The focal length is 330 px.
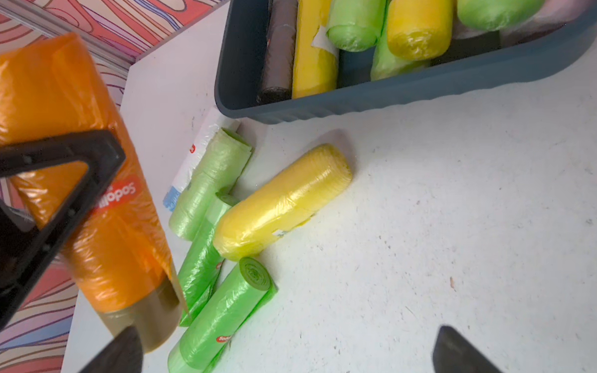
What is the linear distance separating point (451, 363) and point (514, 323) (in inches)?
7.16

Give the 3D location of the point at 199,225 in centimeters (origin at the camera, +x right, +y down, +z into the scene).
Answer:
(-12.5, 4.4, 42.1)

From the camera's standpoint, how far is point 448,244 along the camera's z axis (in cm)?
26.9

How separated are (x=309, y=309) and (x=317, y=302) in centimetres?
1.1

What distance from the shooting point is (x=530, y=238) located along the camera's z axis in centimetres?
23.9

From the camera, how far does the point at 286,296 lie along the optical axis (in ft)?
1.17

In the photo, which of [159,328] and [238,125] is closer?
[159,328]

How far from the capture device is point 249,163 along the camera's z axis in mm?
434

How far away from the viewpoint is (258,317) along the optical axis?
371mm

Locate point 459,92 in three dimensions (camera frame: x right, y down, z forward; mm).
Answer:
(133, -73, 277)

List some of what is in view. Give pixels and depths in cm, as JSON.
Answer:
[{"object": "orange roll", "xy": [68, 99], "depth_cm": 13.3}]

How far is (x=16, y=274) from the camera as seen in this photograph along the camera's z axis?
0.13 metres

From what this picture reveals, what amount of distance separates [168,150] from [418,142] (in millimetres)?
428

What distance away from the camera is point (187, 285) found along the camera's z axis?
0.40m

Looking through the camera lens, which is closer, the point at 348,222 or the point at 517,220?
the point at 517,220

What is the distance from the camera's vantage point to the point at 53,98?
131 millimetres

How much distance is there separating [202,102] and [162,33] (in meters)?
0.28

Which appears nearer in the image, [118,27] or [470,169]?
[470,169]
